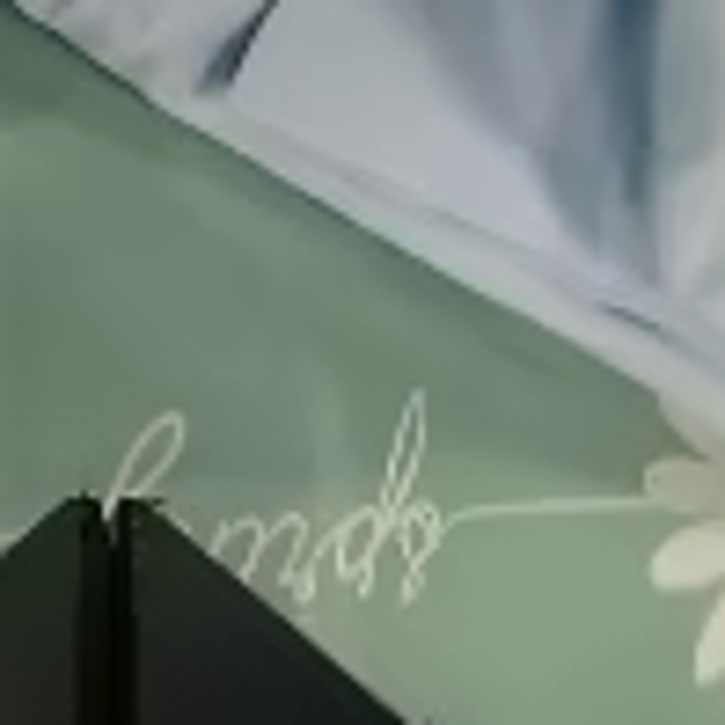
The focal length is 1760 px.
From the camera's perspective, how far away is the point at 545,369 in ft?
1.378

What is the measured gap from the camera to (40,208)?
339mm

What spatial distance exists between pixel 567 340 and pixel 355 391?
64mm

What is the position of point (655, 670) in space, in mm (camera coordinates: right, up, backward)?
(70, -74, -440)

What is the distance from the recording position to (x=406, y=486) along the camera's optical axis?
39.3 centimetres

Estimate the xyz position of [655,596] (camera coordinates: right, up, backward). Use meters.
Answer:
(0.070, -0.057, -0.441)

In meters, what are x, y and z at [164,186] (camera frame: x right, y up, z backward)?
(-0.040, 0.036, -0.357)

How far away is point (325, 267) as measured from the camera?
0.382 meters

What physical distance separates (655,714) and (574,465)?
2.58 inches

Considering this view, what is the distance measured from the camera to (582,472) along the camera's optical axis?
0.427 m

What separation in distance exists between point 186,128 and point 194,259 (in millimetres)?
27

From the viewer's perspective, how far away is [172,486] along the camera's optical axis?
35.5 cm

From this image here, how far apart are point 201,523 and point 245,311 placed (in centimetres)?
4.5

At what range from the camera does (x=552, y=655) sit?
1.376 ft

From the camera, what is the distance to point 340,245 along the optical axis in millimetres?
384

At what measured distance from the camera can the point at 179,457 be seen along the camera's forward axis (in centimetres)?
35.7

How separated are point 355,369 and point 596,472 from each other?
0.076 metres
